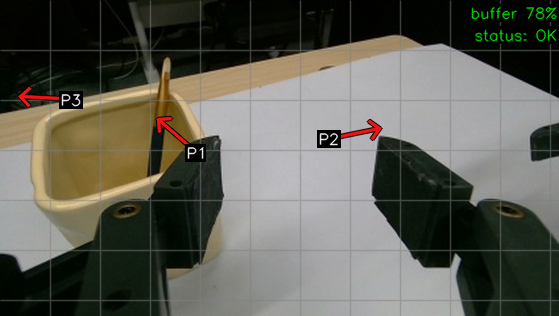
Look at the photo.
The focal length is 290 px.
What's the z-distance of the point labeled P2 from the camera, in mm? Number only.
347
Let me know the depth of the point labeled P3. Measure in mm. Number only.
1333
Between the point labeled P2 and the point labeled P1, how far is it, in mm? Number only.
259
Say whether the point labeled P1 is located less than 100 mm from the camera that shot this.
no
